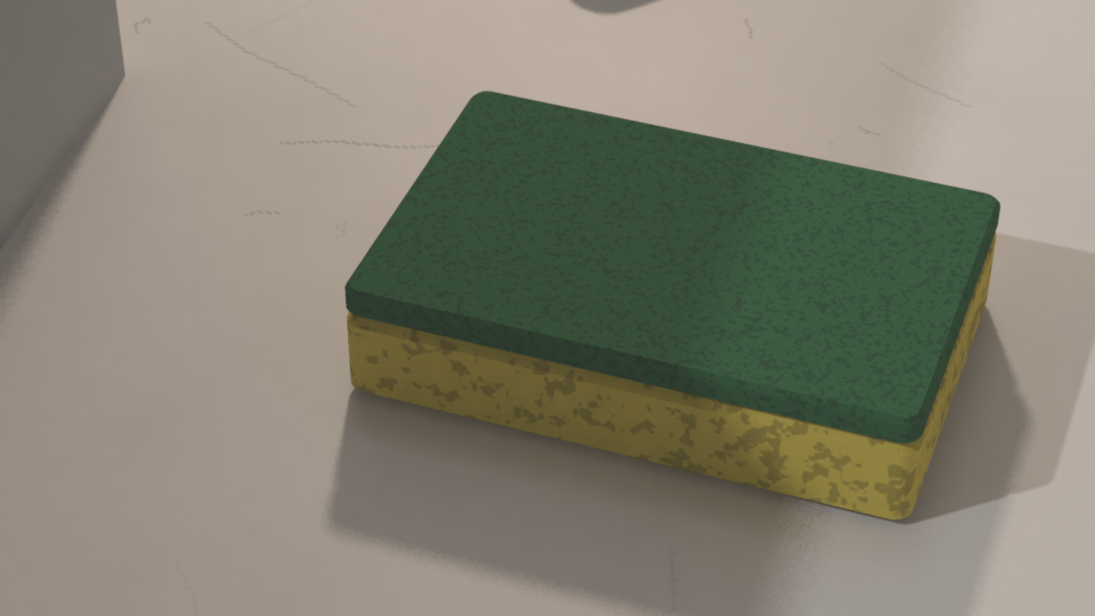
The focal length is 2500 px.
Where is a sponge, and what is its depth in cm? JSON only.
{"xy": [678, 300], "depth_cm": 44.9}
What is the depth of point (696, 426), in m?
0.441
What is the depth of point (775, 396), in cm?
43.0
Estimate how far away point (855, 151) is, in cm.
52.8
